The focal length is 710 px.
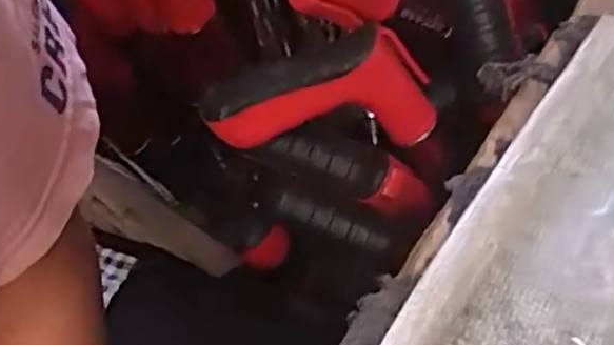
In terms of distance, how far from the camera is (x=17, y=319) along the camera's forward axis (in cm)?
30.4

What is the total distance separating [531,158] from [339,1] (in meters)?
0.134

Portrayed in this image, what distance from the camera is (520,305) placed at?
0.927 feet

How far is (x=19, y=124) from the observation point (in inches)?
9.79

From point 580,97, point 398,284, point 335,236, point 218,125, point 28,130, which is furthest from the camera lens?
point 335,236

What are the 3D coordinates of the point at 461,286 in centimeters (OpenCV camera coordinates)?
(6.0, 4.4, 27.7)

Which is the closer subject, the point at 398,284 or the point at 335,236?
the point at 398,284

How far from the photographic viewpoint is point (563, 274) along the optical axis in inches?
11.38

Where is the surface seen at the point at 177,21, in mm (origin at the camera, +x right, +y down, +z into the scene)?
(-74, -86, 401)

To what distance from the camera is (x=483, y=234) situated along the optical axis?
282mm

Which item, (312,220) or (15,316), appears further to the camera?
(312,220)

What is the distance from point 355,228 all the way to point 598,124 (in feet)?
0.549

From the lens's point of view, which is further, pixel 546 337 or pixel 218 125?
pixel 218 125

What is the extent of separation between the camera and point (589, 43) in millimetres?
319

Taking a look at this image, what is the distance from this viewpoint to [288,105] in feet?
1.243

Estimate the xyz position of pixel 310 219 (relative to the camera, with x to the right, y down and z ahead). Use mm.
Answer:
(2, 29, 446)

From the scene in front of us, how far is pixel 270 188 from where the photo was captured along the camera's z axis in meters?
0.444

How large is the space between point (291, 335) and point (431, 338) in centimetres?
15.4

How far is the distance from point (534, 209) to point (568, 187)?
20mm

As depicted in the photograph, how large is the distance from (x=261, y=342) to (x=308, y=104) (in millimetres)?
139

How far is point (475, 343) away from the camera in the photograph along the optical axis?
27.5 centimetres

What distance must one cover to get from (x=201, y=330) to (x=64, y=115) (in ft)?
0.572

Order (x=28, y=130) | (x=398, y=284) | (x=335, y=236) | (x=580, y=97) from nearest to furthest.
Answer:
(x=28, y=130)
(x=398, y=284)
(x=580, y=97)
(x=335, y=236)
